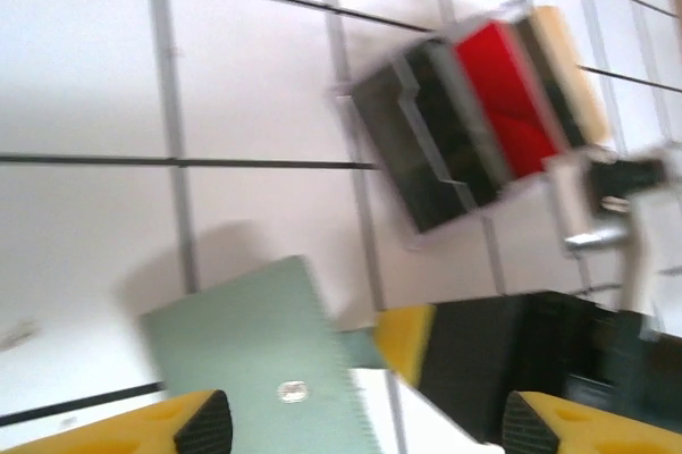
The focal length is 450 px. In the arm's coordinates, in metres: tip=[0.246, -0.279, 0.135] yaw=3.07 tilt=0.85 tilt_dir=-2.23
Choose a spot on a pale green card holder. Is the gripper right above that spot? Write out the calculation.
Pale green card holder: at (243, 337)
Spot straight below the gripper: (223, 379)
Error right in the picture ≈ 0.007 m
Error up in the picture ≈ 0.017 m
Picture right, in the arm's axes = (cos(yaw), sin(yaw)) = (cos(3.07), sin(3.07)) = (-0.997, 0.072)
Picture up, in the arm's axes = (-sin(yaw), cos(yaw)) = (-0.072, -0.997)
Move = error right × picture right + error up × picture up = 0.007 × (-0.997, 0.072) + 0.017 × (-0.072, -0.997) = (-0.008, -0.016) m
Target = tip + move = (0.246, -0.279) + (-0.008, -0.016) = (0.238, -0.295) m
Distance to move = √((-0.008)² + (-0.016)²) = 0.018 m
Lined up (within 0.02 m)? 0.018 < 0.02, so yes
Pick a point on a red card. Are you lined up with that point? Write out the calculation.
Red card: at (497, 67)
Spot straight below the gripper: (223, 379)
Error right in the picture ≈ 0.127 m
Error up in the picture ≈ 0.166 m
Picture right, in the arm's axes = (cos(yaw), sin(yaw)) = (cos(3.07), sin(3.07)) = (-0.997, 0.072)
Picture up, in the arm's axes = (-sin(yaw), cos(yaw)) = (-0.072, -0.997)
Move = error right × picture right + error up × picture up = 0.127 × (-0.997, 0.072) + 0.166 × (-0.072, -0.997) = (-0.139, -0.156) m
Target = tip + move = (0.246, -0.279) + (-0.139, -0.156) = (0.107, -0.435) m
Distance to move = √((-0.139)² + (-0.156)²) = 0.209 m
Lined up (within 0.02 m)? 0.209 ≥ 0.02, so no
